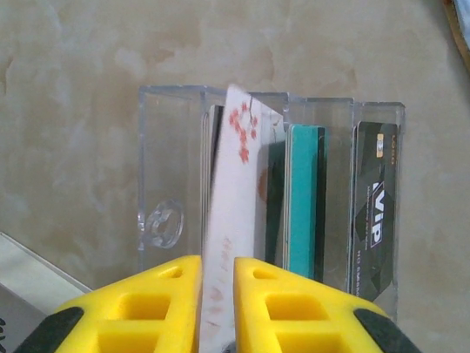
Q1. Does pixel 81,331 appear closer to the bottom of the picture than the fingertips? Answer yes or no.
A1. Yes.

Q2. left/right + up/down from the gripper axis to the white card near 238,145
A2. Right 7 millimetres; up 22 millimetres.

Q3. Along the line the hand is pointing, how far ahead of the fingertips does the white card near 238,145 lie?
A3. Roughly 36 millimetres.

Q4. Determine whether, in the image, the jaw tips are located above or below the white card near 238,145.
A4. Below.

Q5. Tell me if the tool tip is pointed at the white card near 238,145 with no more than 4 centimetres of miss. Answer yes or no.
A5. Yes.

